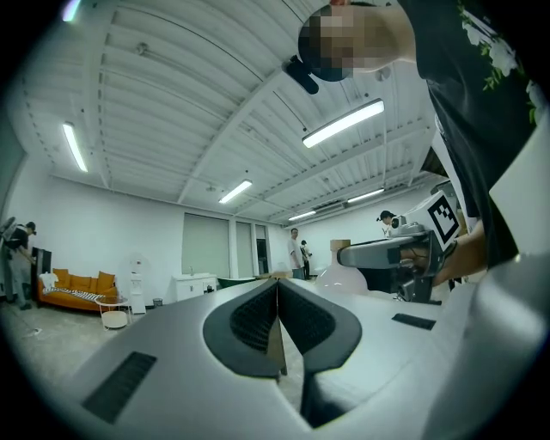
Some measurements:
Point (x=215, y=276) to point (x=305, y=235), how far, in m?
4.82
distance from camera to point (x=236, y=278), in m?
4.72
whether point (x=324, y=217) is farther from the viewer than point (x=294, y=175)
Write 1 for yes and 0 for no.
1
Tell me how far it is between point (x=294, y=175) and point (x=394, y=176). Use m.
3.47
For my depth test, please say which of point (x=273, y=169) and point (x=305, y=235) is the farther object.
point (x=305, y=235)
